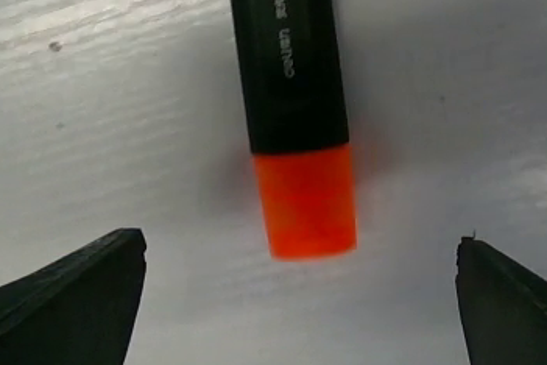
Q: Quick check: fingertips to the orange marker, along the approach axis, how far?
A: 36 millimetres in the pointing direction.
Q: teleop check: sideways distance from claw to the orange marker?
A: About 2 millimetres left, I think.
